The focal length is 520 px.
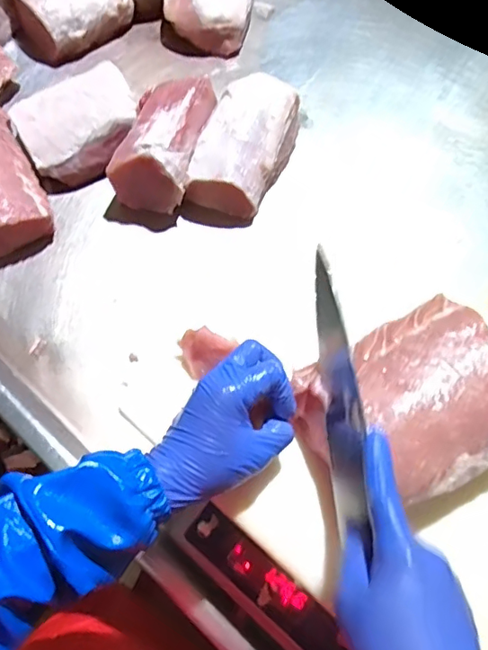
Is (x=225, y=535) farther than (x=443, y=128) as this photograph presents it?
No

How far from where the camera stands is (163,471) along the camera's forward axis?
0.362 metres

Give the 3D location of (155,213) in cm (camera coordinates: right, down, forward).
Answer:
(-11.7, -14.2, 69.4)

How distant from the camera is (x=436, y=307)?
449 millimetres

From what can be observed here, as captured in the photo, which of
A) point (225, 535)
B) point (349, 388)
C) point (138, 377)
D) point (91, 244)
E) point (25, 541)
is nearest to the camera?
point (25, 541)

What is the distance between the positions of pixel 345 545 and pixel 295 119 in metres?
0.562

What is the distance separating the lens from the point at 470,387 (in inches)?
15.89

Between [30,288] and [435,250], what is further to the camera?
[435,250]

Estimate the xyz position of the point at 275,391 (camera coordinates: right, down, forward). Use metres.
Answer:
(0.023, 0.050, 0.389)

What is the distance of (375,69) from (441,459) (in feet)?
2.048

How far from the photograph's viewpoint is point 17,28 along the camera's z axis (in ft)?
2.630

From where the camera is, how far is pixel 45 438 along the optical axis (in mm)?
535

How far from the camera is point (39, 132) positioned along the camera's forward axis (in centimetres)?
67.1

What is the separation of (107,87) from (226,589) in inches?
24.44

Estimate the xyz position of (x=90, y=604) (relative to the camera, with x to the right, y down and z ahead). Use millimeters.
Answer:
(-269, 490, 854)

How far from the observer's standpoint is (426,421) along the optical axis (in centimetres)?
39.1

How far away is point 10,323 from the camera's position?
0.616 m

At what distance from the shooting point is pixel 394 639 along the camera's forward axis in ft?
0.954

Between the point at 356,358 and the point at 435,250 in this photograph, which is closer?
the point at 356,358

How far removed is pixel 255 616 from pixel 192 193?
48.7 cm

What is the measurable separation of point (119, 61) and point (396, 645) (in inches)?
31.67

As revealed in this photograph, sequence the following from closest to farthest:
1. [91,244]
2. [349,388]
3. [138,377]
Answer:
[349,388] < [138,377] < [91,244]

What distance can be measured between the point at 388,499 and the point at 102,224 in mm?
510
